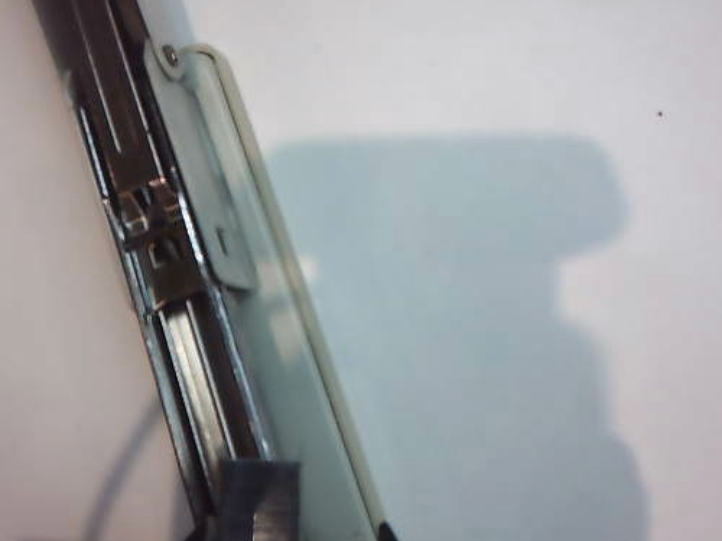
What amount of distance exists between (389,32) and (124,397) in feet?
0.345

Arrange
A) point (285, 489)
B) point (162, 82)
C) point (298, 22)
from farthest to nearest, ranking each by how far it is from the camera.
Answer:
point (298, 22), point (162, 82), point (285, 489)

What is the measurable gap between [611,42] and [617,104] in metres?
0.014

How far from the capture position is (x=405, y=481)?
0.144 metres

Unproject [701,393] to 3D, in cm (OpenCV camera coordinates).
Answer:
(7.1, 2.6, 13.8)

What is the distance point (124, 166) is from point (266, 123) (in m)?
0.039

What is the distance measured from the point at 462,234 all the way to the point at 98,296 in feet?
0.287

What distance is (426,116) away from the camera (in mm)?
150

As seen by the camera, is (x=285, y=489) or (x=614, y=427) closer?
(x=285, y=489)

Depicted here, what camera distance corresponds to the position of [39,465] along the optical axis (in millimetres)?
156

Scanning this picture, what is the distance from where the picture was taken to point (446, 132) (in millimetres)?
149

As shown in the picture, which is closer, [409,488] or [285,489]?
[285,489]

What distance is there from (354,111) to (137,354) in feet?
0.250

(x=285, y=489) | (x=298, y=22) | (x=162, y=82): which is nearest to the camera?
(x=285, y=489)

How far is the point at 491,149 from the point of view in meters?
0.148

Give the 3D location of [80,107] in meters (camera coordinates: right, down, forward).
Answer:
(-0.057, -0.033, 0.133)

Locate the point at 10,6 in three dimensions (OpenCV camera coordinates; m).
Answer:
(-0.088, -0.067, 0.167)

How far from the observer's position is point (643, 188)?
0.468 ft

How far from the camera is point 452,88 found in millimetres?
150

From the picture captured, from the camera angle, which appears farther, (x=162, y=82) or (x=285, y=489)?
(x=162, y=82)

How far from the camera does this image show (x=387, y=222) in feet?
0.489

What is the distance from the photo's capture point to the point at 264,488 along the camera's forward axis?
9.8 centimetres

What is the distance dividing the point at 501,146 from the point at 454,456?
0.069 metres
